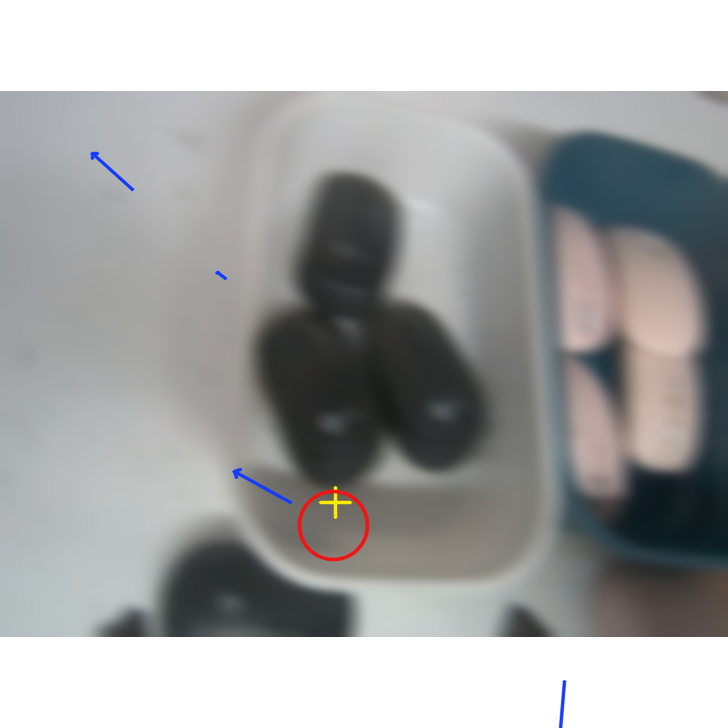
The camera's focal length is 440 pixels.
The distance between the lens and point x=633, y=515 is 31.2 cm.
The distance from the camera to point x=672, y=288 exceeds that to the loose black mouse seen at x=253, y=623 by 12.2 cm.
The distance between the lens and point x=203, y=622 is 19.6 cm.
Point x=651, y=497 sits 32.1 cm from the camera.
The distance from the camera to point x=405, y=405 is 25.7 cm.
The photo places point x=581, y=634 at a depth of 28.4 cm.
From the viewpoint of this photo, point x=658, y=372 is 32.2 cm away.
